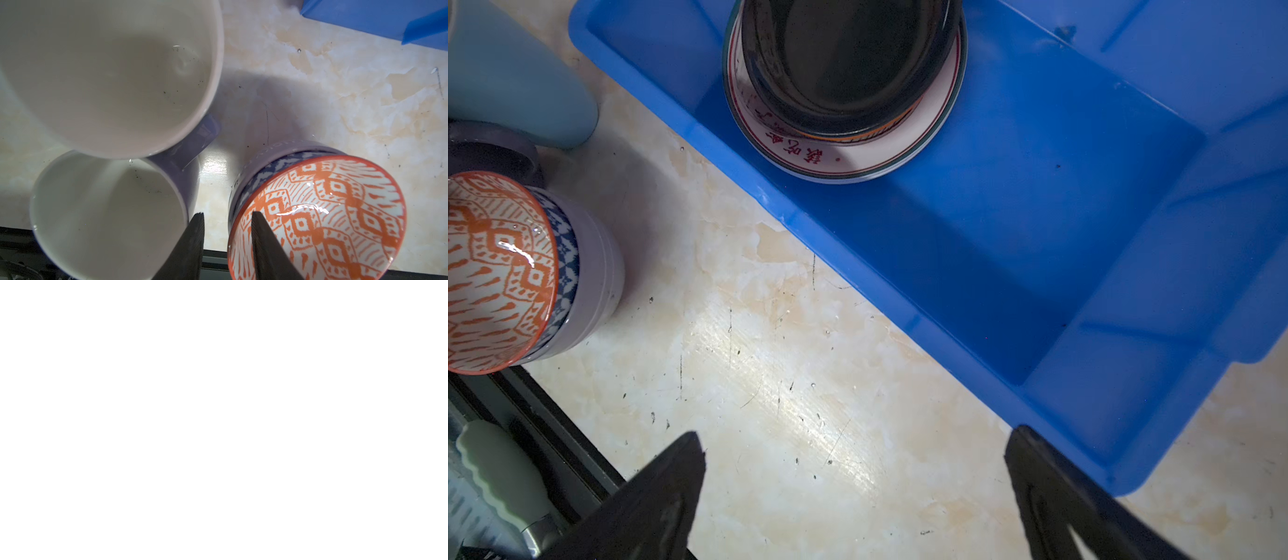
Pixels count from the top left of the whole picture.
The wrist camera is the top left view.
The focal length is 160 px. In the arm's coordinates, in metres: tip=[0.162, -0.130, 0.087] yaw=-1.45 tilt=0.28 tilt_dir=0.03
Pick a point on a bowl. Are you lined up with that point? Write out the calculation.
Bowl: at (340, 206)
Spot straight below the gripper: (221, 168)
Gap right in the image ≈ 0.099 m
Gap up in the image ≈ -0.014 m
Image right, in the arm's axes = (cos(yaw), sin(yaw)) = (cos(-1.45), sin(-1.45)) = (0.121, -0.993)
Image up, in the arm's axes = (-sin(yaw), cos(yaw)) = (0.993, 0.121)
Move = gap right × image right + gap up × image up = 0.099 × (0.121, -0.993) + (-0.014) × (0.993, 0.121) = (-0.002, -0.100) m
New position = tip + move = (0.162, -0.130) + (-0.002, -0.100) = (0.160, -0.230) m
Length of the move = √((-0.002)² + (-0.100)²) = 0.100 m
Lined up (within 0.02 m)? 0.100 ≥ 0.02, so no
